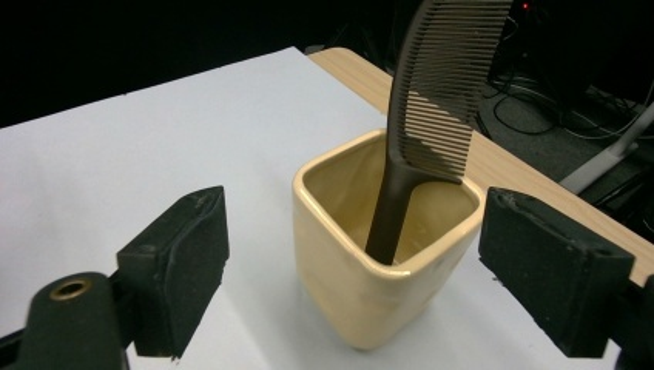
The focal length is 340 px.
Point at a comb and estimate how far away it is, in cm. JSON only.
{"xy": [455, 28], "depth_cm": 15.4}
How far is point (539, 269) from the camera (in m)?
0.073
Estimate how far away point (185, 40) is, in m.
0.795
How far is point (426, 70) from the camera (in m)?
0.164
